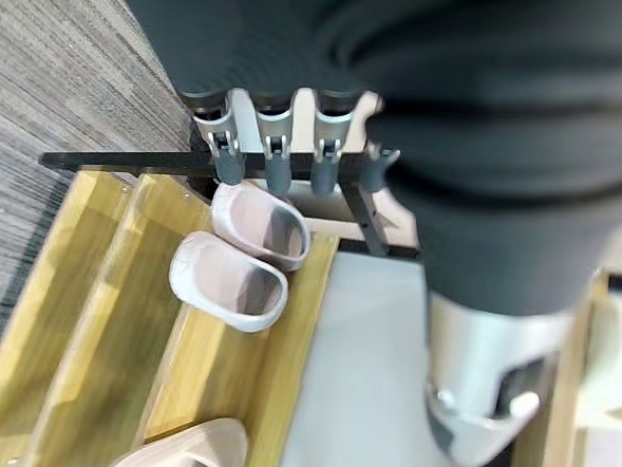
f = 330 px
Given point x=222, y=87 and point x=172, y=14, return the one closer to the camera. Point x=172, y=14.
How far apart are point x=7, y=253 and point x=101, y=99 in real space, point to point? Around 34.3 cm.
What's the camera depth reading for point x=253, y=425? Around 51.4 cm.
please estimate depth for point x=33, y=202 Around 61.8 cm.
